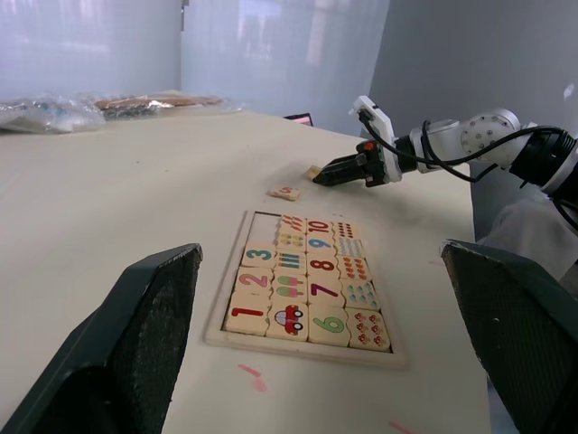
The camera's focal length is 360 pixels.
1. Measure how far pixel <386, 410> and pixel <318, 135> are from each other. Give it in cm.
65.2 centimetres.
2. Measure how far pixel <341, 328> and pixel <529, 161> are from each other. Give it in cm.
30.3 centimetres.
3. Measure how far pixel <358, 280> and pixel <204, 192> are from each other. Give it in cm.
21.3 centimetres.
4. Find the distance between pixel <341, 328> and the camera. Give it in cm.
24.3 centimetres.
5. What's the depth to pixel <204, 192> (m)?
0.417 metres.
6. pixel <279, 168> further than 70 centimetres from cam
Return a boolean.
False
